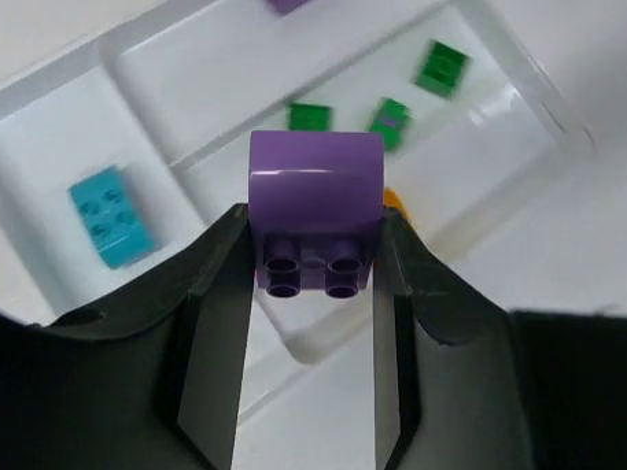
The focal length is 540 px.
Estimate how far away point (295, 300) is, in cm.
37.3
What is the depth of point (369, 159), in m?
0.13
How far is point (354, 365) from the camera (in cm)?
37.2
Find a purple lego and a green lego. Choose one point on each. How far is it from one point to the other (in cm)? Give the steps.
Purple lego: pixel (316, 180), depth ~ 12.4 cm
Green lego: pixel (443, 67), depth ~ 40.7 cm
Difference in the image plane ~ 11.6 cm
Depth difference = 40.7 - 12.4 = 28.3 cm
Distance = sqrt(difference in the image plane**2 + depth difference**2) = sqrt(11.6**2 + 28.3**2) = 30.6 cm
